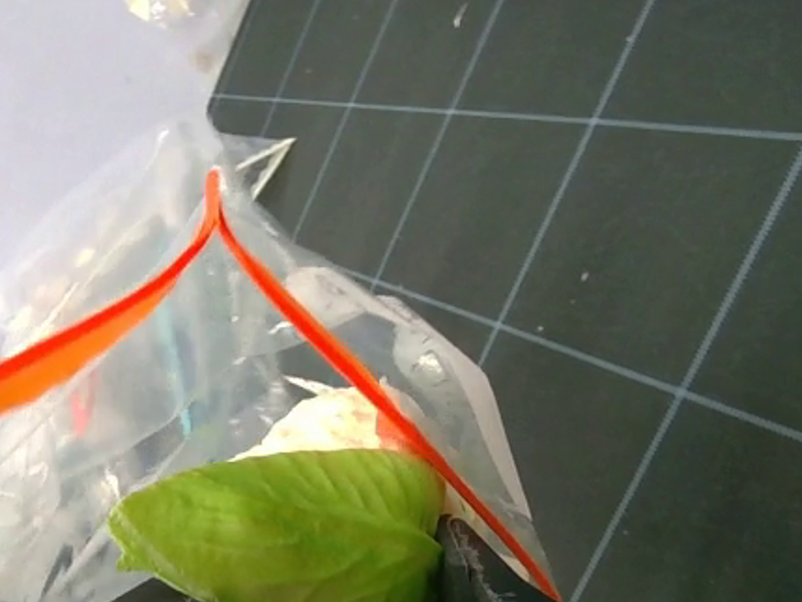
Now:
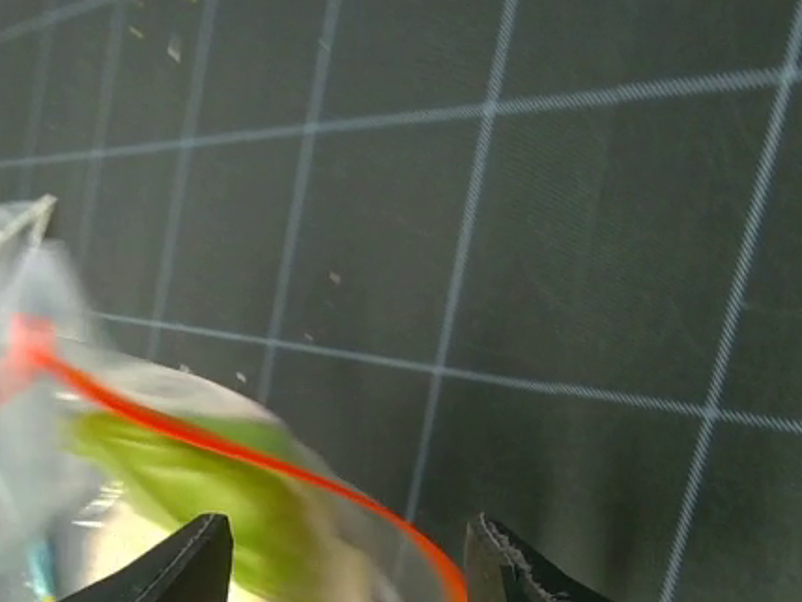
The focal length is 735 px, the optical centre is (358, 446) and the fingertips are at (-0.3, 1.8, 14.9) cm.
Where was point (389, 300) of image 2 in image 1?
[642, 310]
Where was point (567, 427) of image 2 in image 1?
out of view
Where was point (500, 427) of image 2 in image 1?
[738, 465]
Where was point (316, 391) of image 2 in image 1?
[539, 384]
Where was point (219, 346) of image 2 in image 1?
[441, 317]
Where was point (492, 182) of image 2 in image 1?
[794, 215]
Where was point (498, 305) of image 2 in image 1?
[768, 341]
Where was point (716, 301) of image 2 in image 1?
out of view
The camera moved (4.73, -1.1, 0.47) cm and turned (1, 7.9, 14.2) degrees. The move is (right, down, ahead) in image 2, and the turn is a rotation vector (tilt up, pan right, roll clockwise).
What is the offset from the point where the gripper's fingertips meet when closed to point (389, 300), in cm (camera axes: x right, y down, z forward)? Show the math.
Same point in image 1: (642, 310)
Lens distortion: small
With the camera's turn undone = (642, 310) rotated by (-1, -7.9, -14.2) degrees = (493, 278)
Disparity in x = 493 - 389 = 104 px
Pixels from centre = 493 - 358 = 135 px
Depth = (focal length × move right - pixels from centre × move ahead) / disparity = (735 × 4.73 - 135 × 0.47) / 104 = (3476.55 - 63.45) / 104 = 3413.1 / 104 = 32.8 cm
Right of the camera = (x - centre x) × depth / focal length = (389 - 358) × 32.8 / 735 = 1.4 cm
Down from the camera = (y - centre y) × depth / focal length = (300 - 446) × 32.8 / 735 = -6.5 cm
Offset = (right, down, depth) - fingertips = (1.4, -6.5, 32.8) - (-0.3, 1.8, 14.9) = (1.7, -8.3, 17.9) cm
Would closing now pinch that exact spot? no
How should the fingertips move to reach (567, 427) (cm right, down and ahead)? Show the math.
Same point in image 1: out of view, so can't triangulate
Depth ≈ 26.8 cm
Right of the camera = (x - centre x) × depth / focal length = (567 - 358) × 26.8 / 735 = 7.6 cm
Down from the camera = (y - centre y) × depth / focal length = (427 - 446) × 26.8 / 735 = -0.7 cm
Offset = (right, down, depth) - fingertips = (7.6, -0.7, 26.8) - (-0.3, 1.8, 14.9) = (7.9, -2.5, 11.9) cm
Would closing now pinch that exact spot? no
